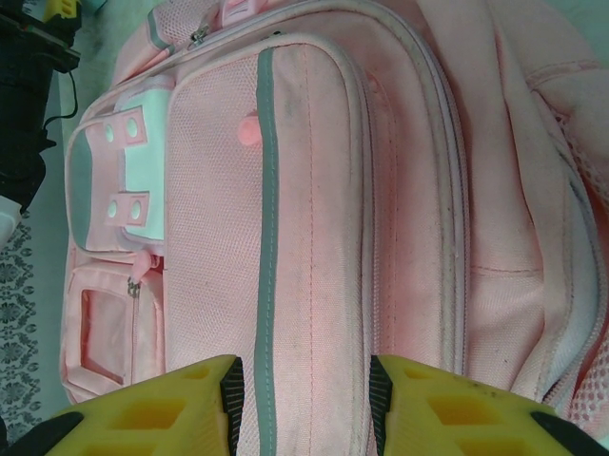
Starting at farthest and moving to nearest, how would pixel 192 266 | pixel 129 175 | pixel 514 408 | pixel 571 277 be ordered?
pixel 129 175, pixel 192 266, pixel 571 277, pixel 514 408

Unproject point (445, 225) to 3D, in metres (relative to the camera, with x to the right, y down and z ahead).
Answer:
(0.052, -0.002, 0.138)

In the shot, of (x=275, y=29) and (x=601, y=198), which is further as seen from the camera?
(x=275, y=29)

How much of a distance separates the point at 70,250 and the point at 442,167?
34.7cm

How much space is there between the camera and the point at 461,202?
138 millimetres

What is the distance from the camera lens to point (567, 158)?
12.5 centimetres

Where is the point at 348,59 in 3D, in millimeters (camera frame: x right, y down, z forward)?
(18, -70, 151)

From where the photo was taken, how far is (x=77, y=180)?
13.12 inches

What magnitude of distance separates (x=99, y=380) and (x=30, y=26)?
1.232 feet

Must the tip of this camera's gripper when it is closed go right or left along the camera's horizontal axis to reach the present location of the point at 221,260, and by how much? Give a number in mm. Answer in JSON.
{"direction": "left", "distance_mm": 46}

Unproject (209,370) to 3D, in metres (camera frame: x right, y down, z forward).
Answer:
(-0.020, 0.030, 0.080)

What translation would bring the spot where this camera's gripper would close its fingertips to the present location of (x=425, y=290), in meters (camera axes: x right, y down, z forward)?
(0.046, -0.013, 0.049)

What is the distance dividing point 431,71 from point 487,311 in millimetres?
95

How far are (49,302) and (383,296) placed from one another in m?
0.633

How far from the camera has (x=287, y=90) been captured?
0.545 feet

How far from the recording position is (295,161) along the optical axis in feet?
0.538

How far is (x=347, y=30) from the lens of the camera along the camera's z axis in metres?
0.171

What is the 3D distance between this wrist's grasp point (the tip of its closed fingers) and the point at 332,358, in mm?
61

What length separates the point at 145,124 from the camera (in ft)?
0.833

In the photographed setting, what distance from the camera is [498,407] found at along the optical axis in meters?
0.064

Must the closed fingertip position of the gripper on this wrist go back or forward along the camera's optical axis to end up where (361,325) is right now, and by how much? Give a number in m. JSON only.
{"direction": "forward", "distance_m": 0.050}

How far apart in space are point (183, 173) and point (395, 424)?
18.9 centimetres

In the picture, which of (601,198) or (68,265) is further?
(68,265)

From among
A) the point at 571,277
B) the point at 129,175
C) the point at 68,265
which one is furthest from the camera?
the point at 68,265

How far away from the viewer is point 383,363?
83 millimetres

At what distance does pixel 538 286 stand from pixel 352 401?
0.264ft

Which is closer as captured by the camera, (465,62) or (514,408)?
(514,408)
